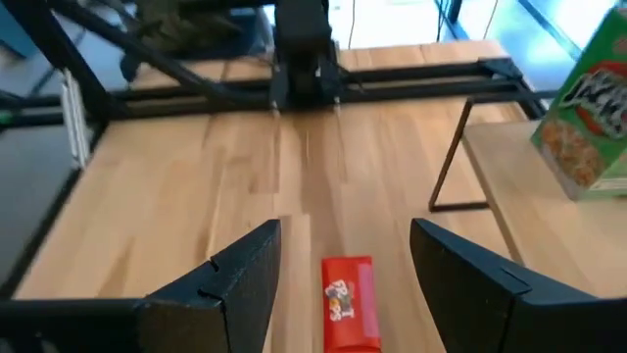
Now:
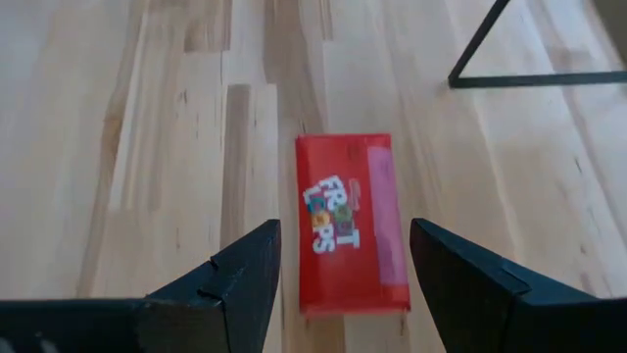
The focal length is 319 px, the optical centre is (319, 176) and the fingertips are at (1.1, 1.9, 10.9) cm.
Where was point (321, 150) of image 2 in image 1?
[334, 266]
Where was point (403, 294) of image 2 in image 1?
[376, 342]
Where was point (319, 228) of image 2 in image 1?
[333, 307]
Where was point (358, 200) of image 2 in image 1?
[353, 293]
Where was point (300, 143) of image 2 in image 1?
[323, 262]
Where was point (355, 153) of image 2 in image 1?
[352, 268]
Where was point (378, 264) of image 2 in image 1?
[363, 326]
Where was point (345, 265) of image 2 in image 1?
[346, 326]
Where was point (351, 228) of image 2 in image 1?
[349, 308]
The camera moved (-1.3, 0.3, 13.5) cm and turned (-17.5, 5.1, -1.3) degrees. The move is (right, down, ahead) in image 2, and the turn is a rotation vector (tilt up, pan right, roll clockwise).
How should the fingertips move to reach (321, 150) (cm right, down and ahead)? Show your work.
Same point in image 1: (334, 266)
Lens distortion: small
Corrected for the turn = (334, 266) rotated by (17.5, -5.1, 1.3) degrees = (304, 166)
Parallax in x = 304 - 321 = -17 px
Pixels from centre = 304 - 319 = -15 px
Depth = (focal length × move right - pixels from centre × move ahead) / parallax = (319 × (-1.3) - (-15) × 13.5) / (-17) = (-414.7 - (-202.5)) / (-17) = -212.2 / (-17) = 12.5 cm
Right of the camera = (x - centre x) × depth / focal length = (321 - 319) × 12.5 / 319 = 0.1 cm
Down from the camera = (y - centre y) × depth / focal length = (150 - 176) × 12.5 / 319 = -1.0 cm
Offset = (right, down, depth) - fingertips = (0.1, -1.0, 12.5) - (1.1, 1.9, 10.9) = (-1.0, -2.9, 1.6) cm
Between the fingers? no
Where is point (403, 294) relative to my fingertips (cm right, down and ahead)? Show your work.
Same point in image 1: (376, 342)
Lens distortion: small
Corrected for the turn = (376, 342) rotated by (17.5, -5.1, 1.3) degrees = (340, 232)
Parallax in x = 340 - 403 = -63 px
Pixels from centre = 340 - 319 = 21 px
Depth = (focal length × move right - pixels from centre × move ahead) / parallax = (319 × (-1.3) - 21 × 13.5) / (-63) = (-414.7 - 283.5) / (-63) = -698.2 / (-63) = 11.1 cm
Right of the camera = (x - centre x) × depth / focal length = (403 - 319) × 11.1 / 319 = 2.9 cm
Down from the camera = (y - centre y) × depth / focal length = (294 - 176) × 11.1 / 319 = 4.1 cm
Offset = (right, down, depth) - fingertips = (2.9, 4.1, 11.1) - (1.1, 1.9, 10.9) = (1.8, 2.2, 0.2) cm
Between the fingers? no
